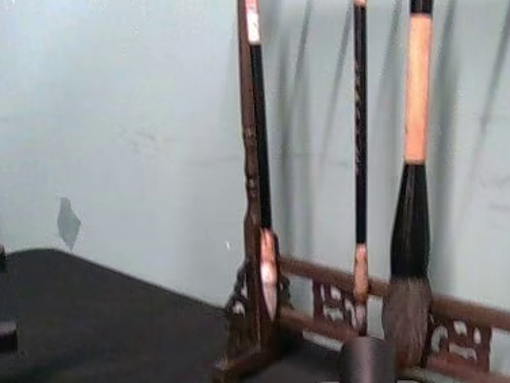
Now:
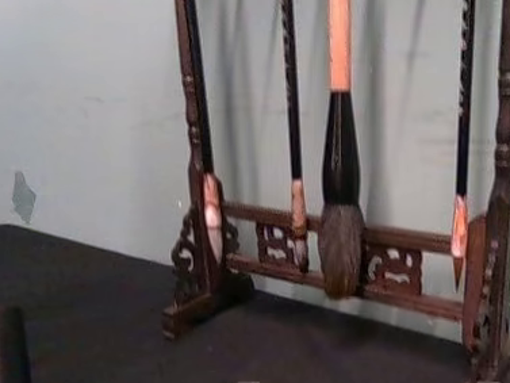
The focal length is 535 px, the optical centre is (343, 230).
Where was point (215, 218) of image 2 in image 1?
[271, 275]
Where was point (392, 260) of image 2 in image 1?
[459, 334]
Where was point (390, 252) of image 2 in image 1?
[456, 325]
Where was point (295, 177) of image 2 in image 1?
[359, 243]
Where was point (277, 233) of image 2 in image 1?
[335, 293]
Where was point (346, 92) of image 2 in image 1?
[421, 164]
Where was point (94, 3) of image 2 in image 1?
[150, 41]
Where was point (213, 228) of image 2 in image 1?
[268, 284]
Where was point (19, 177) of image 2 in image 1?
[65, 204]
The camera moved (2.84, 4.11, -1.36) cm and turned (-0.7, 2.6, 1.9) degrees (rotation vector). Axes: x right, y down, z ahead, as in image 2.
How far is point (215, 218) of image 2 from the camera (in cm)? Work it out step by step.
Same point in image 1: (271, 275)
Lens distortion: small
Corrected for the turn = (271, 275) rotated by (0.7, -2.6, -1.9) degrees = (248, 272)
Disparity in y = 272 - 218 = 54 px
Pixels from centre = 272 - 230 = 42 px
Depth = (focal length * move down - pixels from centre * move ahead) / disparity = (535 * 4.11 - 42 * (-1.36)) / 54 = (2198.85 - (-57.12)) / 54 = 2255.97 / 54 = 41.8 cm
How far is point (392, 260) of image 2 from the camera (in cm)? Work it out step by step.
Same point in image 1: (459, 334)
Lens distortion: small
Corrected for the turn = (459, 334) rotated by (0.7, -2.6, -1.9) degrees = (437, 323)
Disparity in y = 323 - 260 = 63 px
Pixels from centre = 323 - 230 = 93 px
Depth = (focal length * move down - pixels from centre * move ahead) / disparity = (535 * 4.11 - 93 * (-1.36)) / 63 = (2198.85 - (-126.48)) / 63 = 2325.33 / 63 = 36.9 cm
